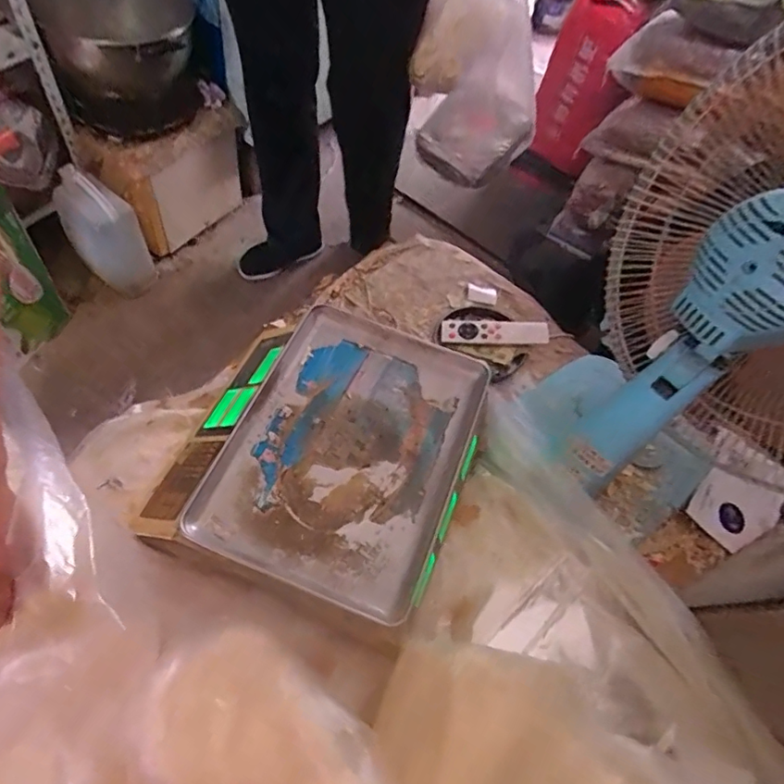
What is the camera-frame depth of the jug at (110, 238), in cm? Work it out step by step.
Edges: (64, 167), (142, 292)
True span parallel to the image plane ≈ 36.3 cm
Span in pixels = √((142 - 64)² + (292 - 167)²) = 147 px
Focal length ≈ 520 px
Distance from the camera = focal length × true span / span in pixels = 520 × 36.3 / 147 = 128.4 cm
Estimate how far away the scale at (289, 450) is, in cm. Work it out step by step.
Edges: (172, 461), (434, 571)
True span parallel to the image plane ≈ 32.8 cm
Span in pixels = √((434 - 172)² + (571 - 461)²) = 284 px
Distance from the camera = focal length × true span / span in pixels = 520 × 32.8 / 284 = 60.1 cm
